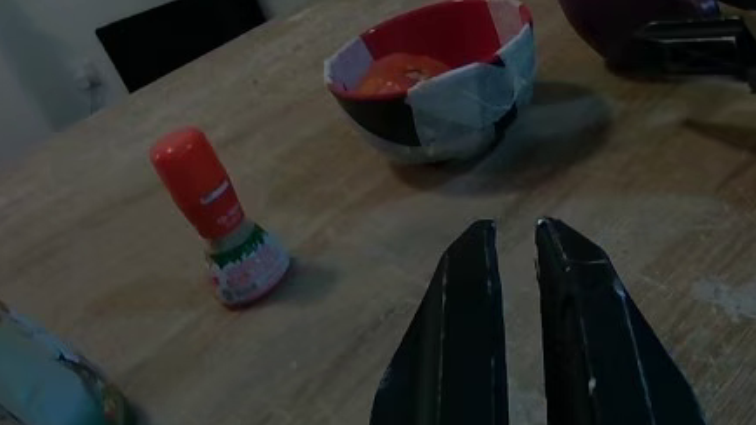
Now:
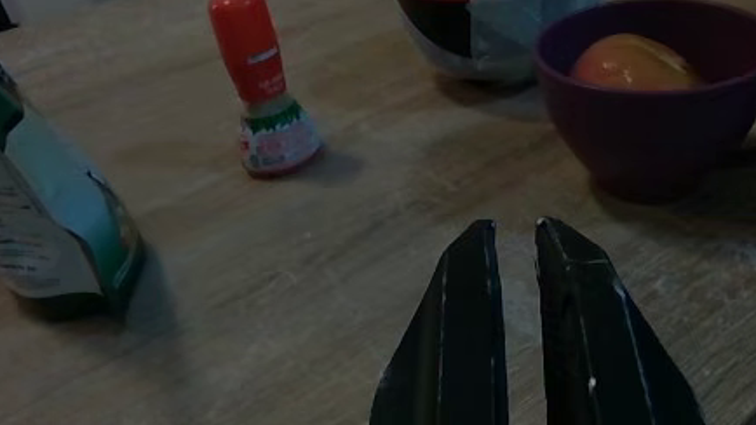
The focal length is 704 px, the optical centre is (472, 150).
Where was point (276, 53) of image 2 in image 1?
[227, 186]
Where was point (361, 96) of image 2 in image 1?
[322, 198]
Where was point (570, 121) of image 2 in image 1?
moved
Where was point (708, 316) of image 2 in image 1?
[695, 381]
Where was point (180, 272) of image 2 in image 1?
out of view
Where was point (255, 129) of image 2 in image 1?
[221, 264]
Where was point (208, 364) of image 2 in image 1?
out of view
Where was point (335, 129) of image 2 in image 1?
[302, 240]
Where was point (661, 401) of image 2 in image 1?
on the gripper
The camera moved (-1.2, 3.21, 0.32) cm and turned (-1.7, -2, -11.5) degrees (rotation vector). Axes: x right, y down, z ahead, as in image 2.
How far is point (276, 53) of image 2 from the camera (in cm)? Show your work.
Match in image 1: (227, 186)
Lens distortion: small
Without the rotation = (227, 186) rotated by (1.7, 2, 11.5) degrees = (254, 118)
Disparity in y = 118 - 53 = 65 px
Pixels from centre = 118 - 150 = -32 px
Depth = (focal length * move down - pixels from centre * move ahead) / disparity = (704 * 3.21 - (-32) * 0.32) / 65 = (2259.84 - (-10.24)) / 65 = 2270.08 / 65 = 34.9 cm
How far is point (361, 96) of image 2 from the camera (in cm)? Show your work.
Match in image 1: (322, 198)
Lens distortion: small
Without the rotation = (322, 198) rotated by (1.7, 2, 11.5) degrees = (343, 149)
Disparity in y = 149 - 96 = 53 px
Pixels from centre = 149 - 150 = -1 px
Depth = (focal length * move down - pixels from centre * move ahead) / disparity = (704 * 3.21 - (-1) * 0.32) / 53 = (2259.84 - (-0.32)) / 53 = 2260.16 / 53 = 42.6 cm
